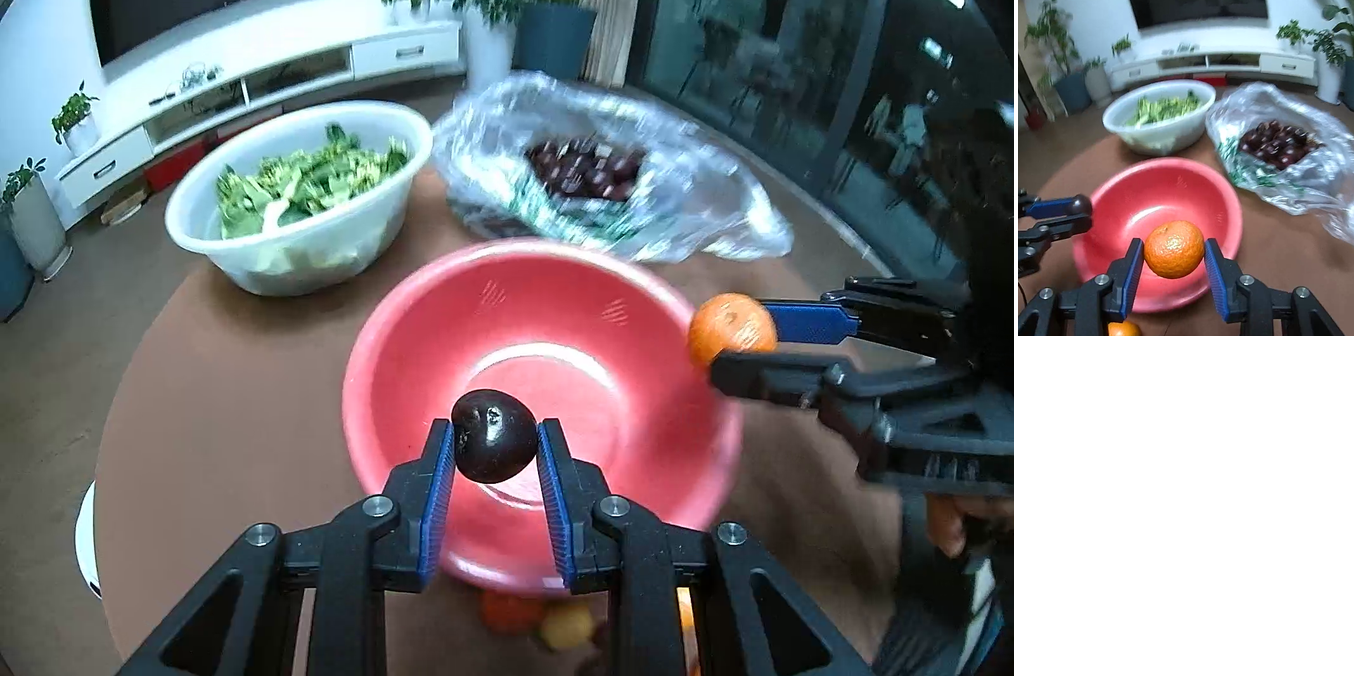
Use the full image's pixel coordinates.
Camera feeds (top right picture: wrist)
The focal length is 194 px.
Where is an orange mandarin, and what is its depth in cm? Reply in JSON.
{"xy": [1174, 249], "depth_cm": 11.1}
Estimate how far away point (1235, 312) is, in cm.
6.5
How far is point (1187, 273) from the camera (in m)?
0.116
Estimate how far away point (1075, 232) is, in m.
0.149
